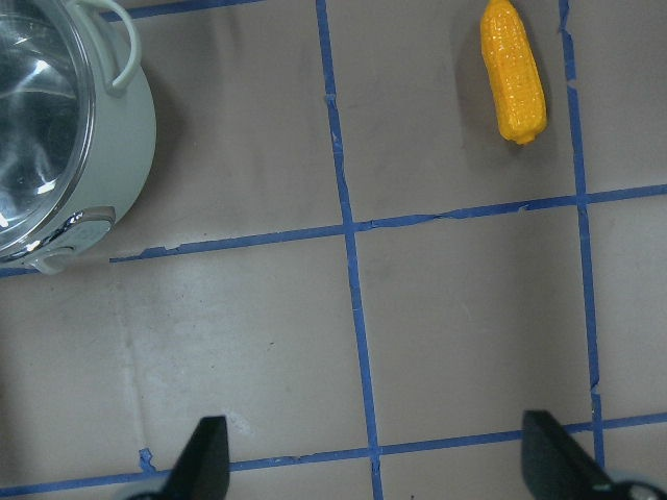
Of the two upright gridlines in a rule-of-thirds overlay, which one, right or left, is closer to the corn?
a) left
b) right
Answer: b
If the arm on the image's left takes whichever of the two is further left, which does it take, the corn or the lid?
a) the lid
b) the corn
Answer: a
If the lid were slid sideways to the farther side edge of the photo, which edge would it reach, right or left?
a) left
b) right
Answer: b
